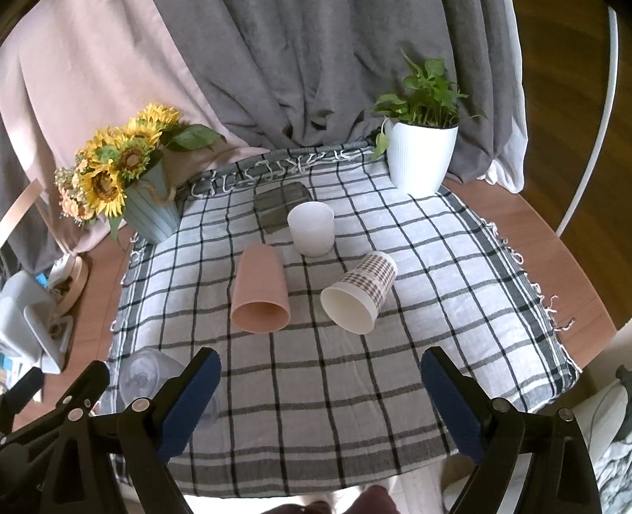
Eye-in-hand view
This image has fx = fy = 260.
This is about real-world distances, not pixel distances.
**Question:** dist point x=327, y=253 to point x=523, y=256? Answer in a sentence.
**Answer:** My estimate is 351 millimetres.

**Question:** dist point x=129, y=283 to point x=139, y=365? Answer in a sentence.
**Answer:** My estimate is 319 millimetres.

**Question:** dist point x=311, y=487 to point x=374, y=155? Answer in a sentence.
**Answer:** My estimate is 486 millimetres.

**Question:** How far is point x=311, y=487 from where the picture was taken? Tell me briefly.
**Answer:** Around 198 millimetres.

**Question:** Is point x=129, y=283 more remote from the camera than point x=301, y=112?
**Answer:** no

